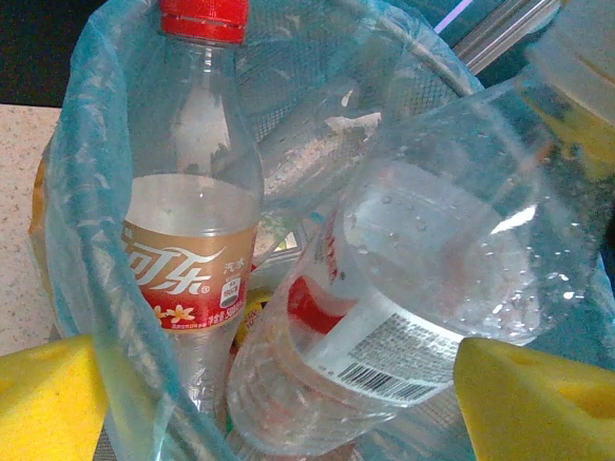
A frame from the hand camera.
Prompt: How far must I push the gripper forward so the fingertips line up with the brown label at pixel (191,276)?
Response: Approximately 6 cm.

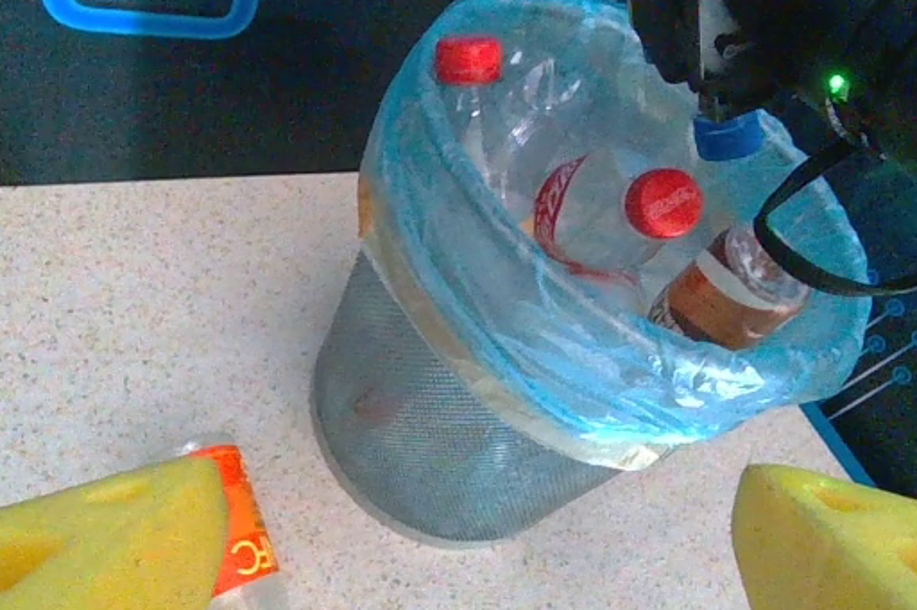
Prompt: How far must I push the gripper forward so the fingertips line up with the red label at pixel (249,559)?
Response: Approximately 18 cm.

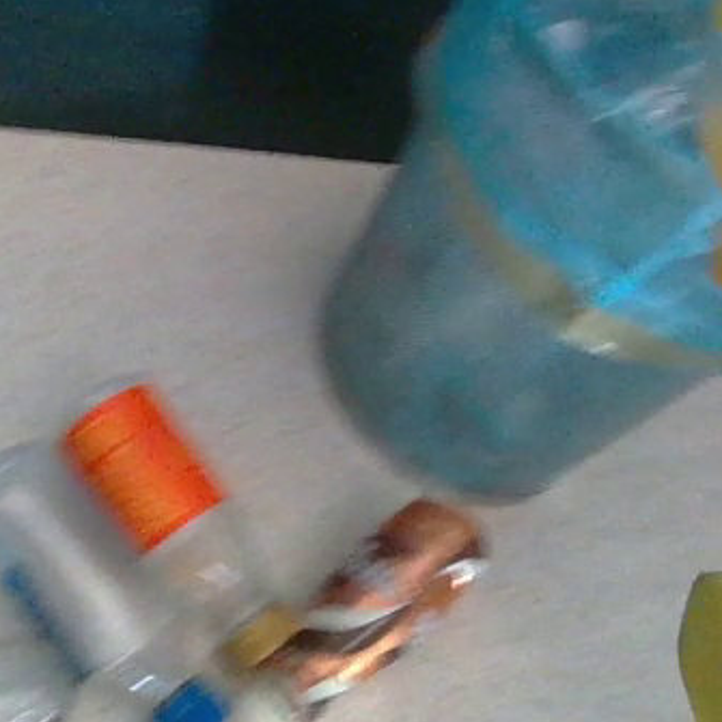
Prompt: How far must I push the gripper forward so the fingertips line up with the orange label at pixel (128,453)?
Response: Approximately 27 cm.

